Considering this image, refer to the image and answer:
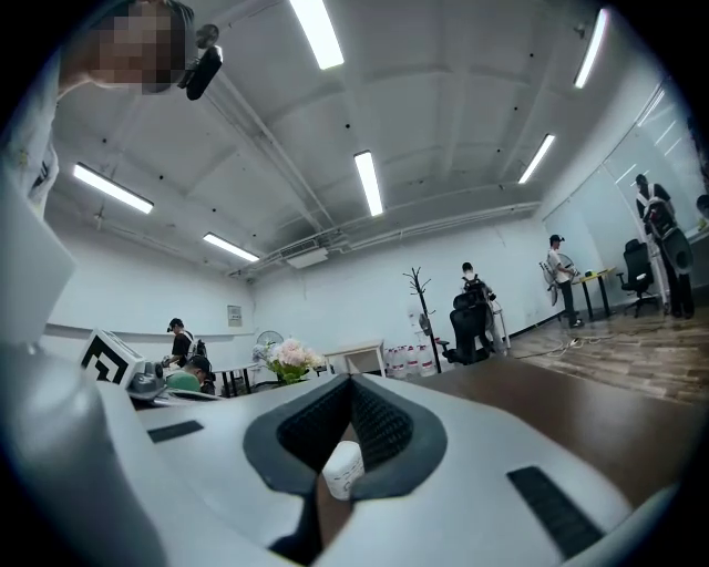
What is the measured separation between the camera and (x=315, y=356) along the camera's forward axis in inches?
20.17

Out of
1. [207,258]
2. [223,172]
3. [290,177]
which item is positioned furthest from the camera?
[207,258]

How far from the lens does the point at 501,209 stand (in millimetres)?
2585

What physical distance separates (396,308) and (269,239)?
3.017 metres

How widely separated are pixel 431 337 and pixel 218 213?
3.812 meters

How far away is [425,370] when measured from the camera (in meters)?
2.366

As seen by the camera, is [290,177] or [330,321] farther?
[330,321]

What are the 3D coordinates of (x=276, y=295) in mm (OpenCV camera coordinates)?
(-1986, 137, 4025)

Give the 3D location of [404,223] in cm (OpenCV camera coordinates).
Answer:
(108.6, -144.5, 341.5)

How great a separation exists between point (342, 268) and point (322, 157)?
2.193m

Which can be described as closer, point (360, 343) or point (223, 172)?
point (223, 172)

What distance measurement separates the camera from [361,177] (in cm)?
178.2

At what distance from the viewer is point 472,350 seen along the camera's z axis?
4.993ft

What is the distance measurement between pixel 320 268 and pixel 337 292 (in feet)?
2.397

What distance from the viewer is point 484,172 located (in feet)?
8.760

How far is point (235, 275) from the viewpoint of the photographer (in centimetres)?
364.0

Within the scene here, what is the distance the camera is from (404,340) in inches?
120.98

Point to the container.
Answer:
(343, 470)
